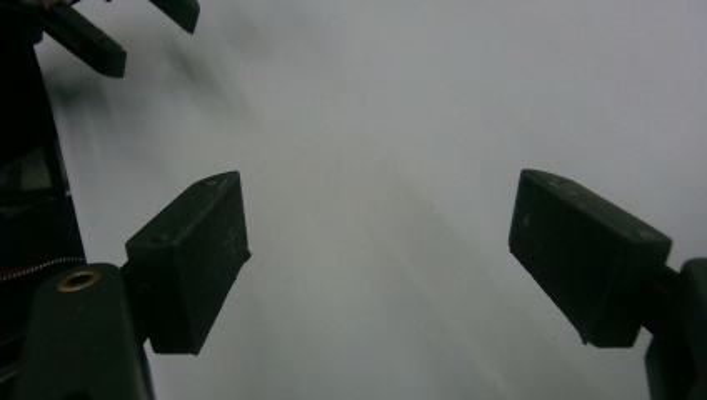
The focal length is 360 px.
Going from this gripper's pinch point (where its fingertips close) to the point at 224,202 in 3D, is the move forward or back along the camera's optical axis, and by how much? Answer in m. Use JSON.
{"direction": "back", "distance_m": 0.023}

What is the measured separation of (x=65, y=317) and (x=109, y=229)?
0.691 ft

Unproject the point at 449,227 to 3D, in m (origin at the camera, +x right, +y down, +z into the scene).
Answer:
(0.052, 0.014, 0.192)

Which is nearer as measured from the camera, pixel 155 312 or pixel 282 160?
pixel 155 312

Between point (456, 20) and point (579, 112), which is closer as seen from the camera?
point (579, 112)

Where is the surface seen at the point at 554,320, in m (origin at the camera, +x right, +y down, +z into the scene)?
(0.090, 0.054, 0.161)

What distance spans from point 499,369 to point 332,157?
0.147m

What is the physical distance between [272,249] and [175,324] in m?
0.134

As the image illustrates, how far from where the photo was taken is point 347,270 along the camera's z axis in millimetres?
191

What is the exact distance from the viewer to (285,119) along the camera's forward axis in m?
0.256

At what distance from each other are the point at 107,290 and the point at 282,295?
13.1cm

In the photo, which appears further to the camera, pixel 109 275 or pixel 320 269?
pixel 320 269

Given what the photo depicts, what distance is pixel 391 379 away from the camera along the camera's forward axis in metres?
0.162

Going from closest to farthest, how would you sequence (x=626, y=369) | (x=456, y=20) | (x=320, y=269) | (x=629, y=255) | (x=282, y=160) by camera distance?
1. (x=629, y=255)
2. (x=626, y=369)
3. (x=320, y=269)
4. (x=282, y=160)
5. (x=456, y=20)

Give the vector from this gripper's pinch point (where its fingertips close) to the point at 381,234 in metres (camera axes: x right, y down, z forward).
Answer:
(0.007, 0.010, 0.086)

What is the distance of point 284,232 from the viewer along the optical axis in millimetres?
210

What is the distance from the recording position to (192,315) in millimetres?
74

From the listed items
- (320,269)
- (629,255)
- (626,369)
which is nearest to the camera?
(629,255)

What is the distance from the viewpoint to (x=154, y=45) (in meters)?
0.338

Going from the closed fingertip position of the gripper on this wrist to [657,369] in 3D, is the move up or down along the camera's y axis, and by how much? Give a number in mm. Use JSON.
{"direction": "down", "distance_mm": 23}

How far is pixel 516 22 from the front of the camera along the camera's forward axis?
0.262 m

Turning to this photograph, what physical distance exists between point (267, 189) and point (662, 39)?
0.269m

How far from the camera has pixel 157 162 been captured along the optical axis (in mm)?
259

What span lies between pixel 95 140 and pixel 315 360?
250 mm

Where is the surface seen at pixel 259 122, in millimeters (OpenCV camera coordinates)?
(-66, -56, 259)

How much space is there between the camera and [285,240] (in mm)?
207

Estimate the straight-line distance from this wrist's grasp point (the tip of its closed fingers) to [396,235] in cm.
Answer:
8.5
